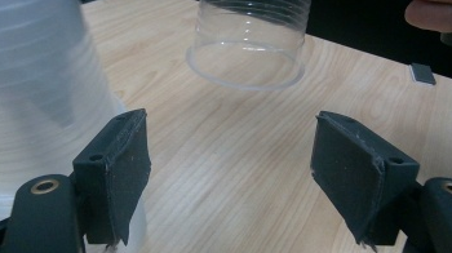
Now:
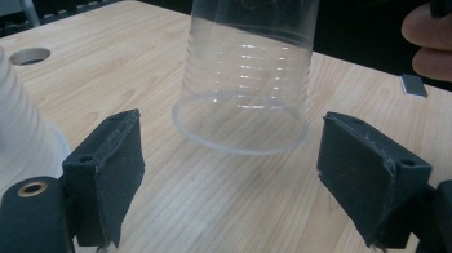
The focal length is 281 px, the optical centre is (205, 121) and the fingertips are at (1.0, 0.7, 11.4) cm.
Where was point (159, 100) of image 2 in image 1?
[180, 80]
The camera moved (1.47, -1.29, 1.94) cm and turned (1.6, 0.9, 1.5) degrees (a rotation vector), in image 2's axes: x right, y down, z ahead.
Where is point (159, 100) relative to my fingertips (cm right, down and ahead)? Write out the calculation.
In image 1: (180, 80)
Lens distortion: small
With the camera's turn undone = (180, 80) rotated by (-1.6, -0.9, -1.5) degrees = (175, 89)
Parallax in x = 175 - 159 = 16 px
Pixels from centre = 175 - 205 = -30 px
Depth = (focal length · move right - pixels from centre · move ahead) / parallax = (281 · 1.47 - (-30) · 1.94) / 16 = (413.07 - (-58.2)) / 16 = 471.27 / 16 = 29.5 cm
Right of the camera = (x - centre x) · depth / focal length = (159 - 205) · 29.5 / 281 = -4.8 cm
Down from the camera = (y - centre y) · depth / focal length = (100 - 121) · 29.5 / 281 = -2.2 cm
From the fingertips = (right, down, depth) - fingertips = (-4.8, -2.2, 29.5) - (1.0, 0.7, 11.4) = (-5.8, -2.9, 18.1) cm
Between the fingers? no
